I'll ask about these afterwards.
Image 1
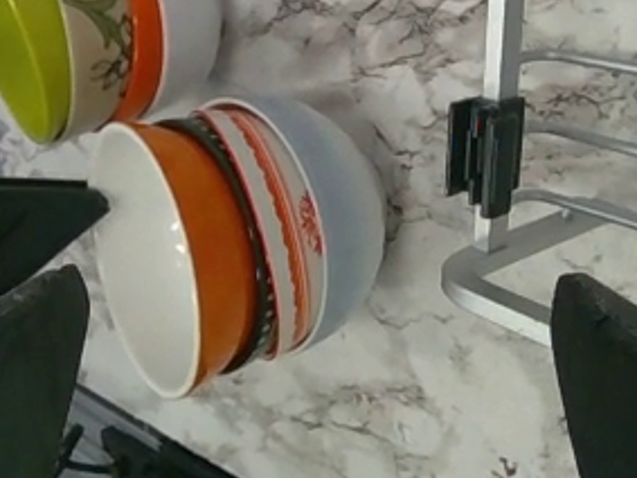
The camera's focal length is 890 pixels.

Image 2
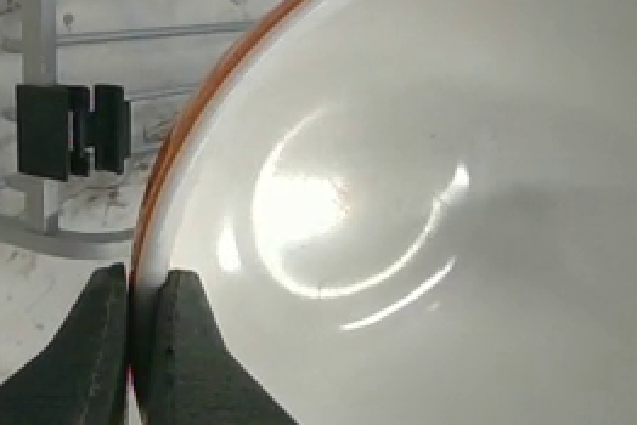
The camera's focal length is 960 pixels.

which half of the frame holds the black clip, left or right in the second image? Left
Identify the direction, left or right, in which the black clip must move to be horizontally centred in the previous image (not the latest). Left
